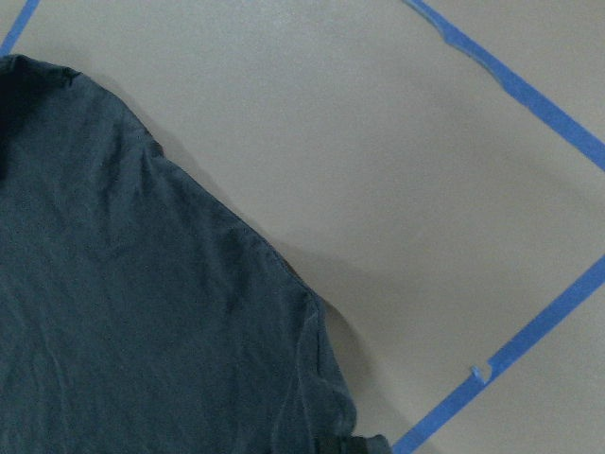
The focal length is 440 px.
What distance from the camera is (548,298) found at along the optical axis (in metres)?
0.234

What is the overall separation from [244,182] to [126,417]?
0.603ft

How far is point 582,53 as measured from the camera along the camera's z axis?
0.738 feet

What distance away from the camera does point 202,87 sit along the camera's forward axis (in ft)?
0.938

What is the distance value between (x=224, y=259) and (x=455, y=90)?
0.171 metres

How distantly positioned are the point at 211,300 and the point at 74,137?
0.505 ft

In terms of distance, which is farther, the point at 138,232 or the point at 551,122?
the point at 138,232

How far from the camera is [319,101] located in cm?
26.5

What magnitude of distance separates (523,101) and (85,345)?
32.3 cm

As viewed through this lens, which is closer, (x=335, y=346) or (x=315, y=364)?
(x=315, y=364)

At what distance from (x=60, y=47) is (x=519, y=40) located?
0.305 m

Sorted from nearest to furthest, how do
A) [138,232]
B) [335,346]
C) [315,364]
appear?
[315,364]
[335,346]
[138,232]

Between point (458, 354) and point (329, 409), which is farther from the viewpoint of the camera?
point (458, 354)

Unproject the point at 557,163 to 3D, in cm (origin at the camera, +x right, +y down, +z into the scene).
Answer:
(13.4, -3.3, 23.0)

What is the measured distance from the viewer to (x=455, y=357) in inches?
9.79

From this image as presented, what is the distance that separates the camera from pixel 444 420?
0.252 metres

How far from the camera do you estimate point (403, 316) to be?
25.6cm

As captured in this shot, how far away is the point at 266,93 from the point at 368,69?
6.5 cm

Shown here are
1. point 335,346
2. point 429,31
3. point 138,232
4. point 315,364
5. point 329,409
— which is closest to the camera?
point 329,409

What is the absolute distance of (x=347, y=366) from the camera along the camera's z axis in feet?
0.873

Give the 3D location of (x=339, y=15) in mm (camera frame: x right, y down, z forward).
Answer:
(21, -125, 259)

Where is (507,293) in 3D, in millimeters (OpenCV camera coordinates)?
(112, 37, 240)

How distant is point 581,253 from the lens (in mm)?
229
